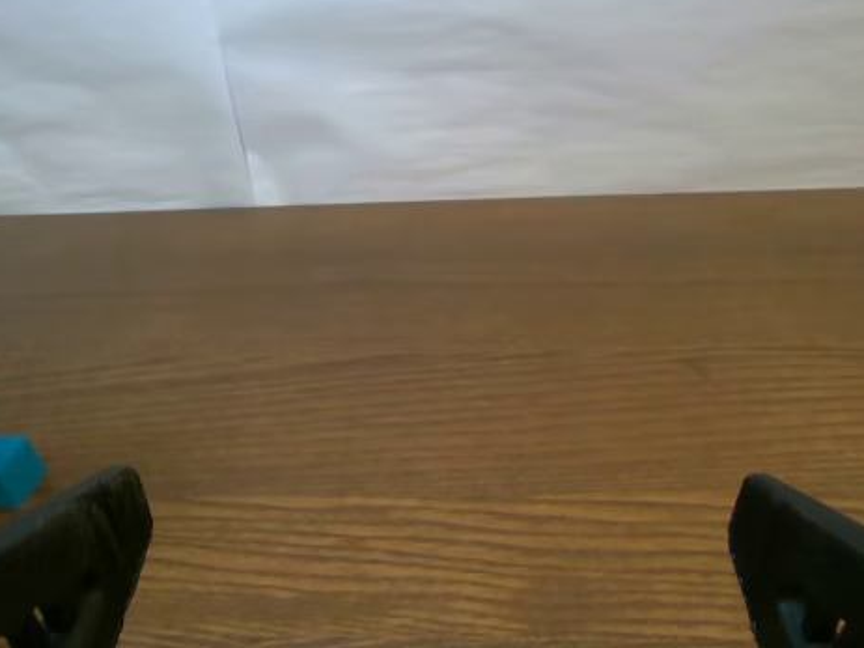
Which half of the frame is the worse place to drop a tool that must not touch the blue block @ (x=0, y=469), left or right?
Left.
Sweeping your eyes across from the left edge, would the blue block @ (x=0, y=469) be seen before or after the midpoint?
Before.
